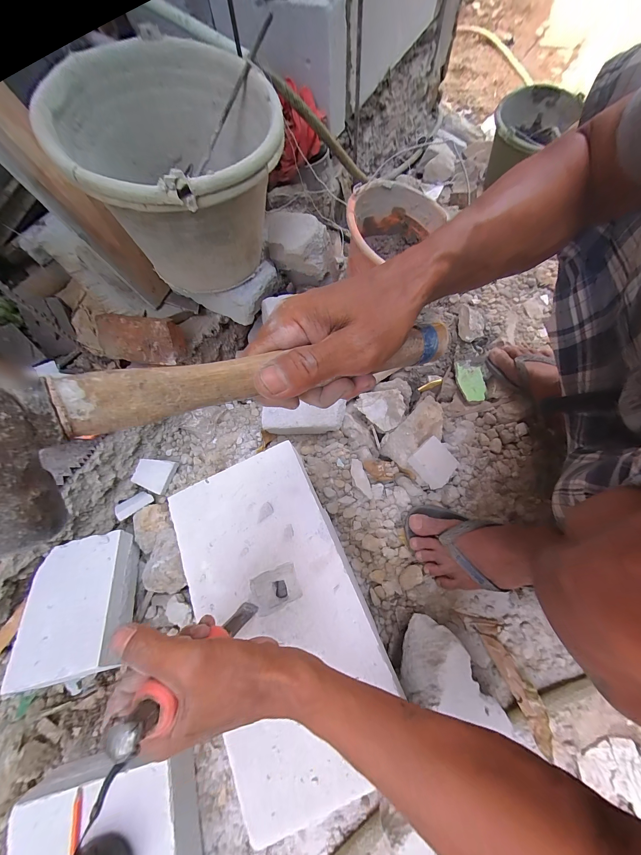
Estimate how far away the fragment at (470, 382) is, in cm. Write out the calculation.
Opposite edges: (465, 361), (476, 403)
Actual size ≈ 9.8 cm
Size in pixels = √((476 − 465)² + (403 − 361)²) = 43 px
Focal length ≈ 300 px
Distance = focal length × actual size ÷ size in pixels = 300 × 9.8 ÷ 43 = 68.4 cm
